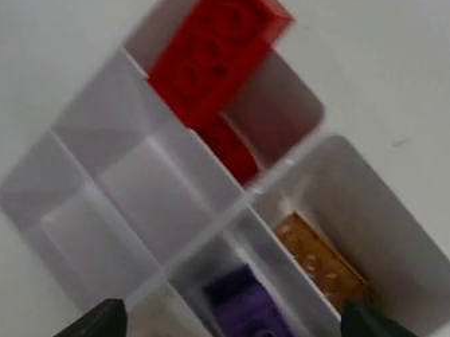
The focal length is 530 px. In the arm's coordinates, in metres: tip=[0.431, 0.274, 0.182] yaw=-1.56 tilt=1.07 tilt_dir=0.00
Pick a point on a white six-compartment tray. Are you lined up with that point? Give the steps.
White six-compartment tray: pixel (128, 207)
Spot straight below the gripper: (230, 334)
Error right in the image ≈ -0.067 m
Error up in the image ≈ 0.084 m
Image right, in the arm's axes = (cos(yaw), sin(yaw)) = (cos(-1.56), sin(-1.56)) = (0.011, -1.000)
Image up, in the arm's axes = (-sin(yaw), cos(yaw)) = (1.000, 0.011)
Move = error right × image right + error up × image up = -0.067 × (0.011, -1.000) + 0.084 × (1.000, 0.011) = (0.083, 0.068) m
New position = tip + move = (0.431, 0.274) + (0.083, 0.068) = (0.514, 0.342) m
Length of the move = √(0.083² + 0.068²) = 0.107 m
Lined up (within 0.02 m)? 0.107 ≥ 0.02, so no
